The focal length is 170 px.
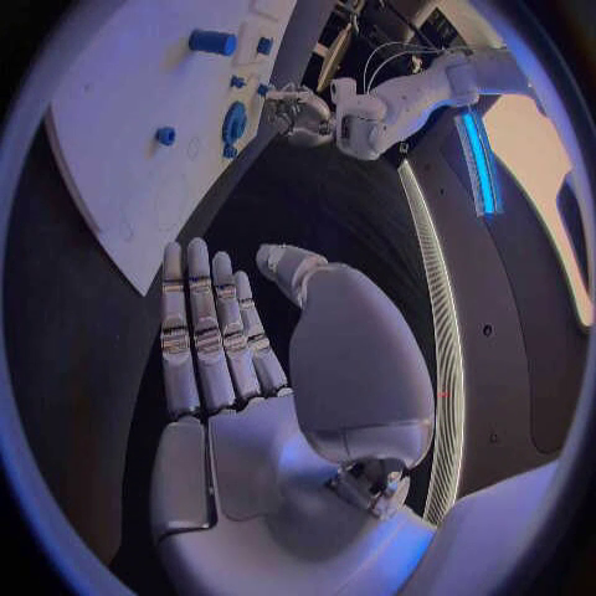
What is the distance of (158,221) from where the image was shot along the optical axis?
154mm

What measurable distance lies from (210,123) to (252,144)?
0.902 feet

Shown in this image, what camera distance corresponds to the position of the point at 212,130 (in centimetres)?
17.6

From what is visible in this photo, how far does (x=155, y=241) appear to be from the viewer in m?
0.164

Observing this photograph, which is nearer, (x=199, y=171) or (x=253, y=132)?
(x=199, y=171)

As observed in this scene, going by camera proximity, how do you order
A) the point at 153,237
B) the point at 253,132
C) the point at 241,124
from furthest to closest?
the point at 253,132 > the point at 241,124 > the point at 153,237

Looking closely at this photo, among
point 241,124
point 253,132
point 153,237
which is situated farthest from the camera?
point 253,132

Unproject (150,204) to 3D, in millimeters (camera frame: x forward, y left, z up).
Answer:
(128, 151, 79)

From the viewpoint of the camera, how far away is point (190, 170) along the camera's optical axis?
0.176 metres

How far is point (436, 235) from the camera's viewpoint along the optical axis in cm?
161.7

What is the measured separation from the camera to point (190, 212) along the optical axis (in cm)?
22.8

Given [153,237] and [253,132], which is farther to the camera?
[253,132]

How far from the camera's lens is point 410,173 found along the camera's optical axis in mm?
2186

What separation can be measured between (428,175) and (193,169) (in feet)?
10.037

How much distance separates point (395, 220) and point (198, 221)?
1.978m

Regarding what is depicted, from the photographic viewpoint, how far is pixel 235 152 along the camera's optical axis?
249mm

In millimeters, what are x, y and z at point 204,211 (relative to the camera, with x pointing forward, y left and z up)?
(293, 181, 139)

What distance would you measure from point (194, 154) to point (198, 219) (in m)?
0.131

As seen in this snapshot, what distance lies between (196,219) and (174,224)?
0.298 feet

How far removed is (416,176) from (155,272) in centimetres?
330.1

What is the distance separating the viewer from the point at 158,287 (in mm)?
219

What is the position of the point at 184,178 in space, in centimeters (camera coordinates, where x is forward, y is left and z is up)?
(17.1, 14.4, 12.6)
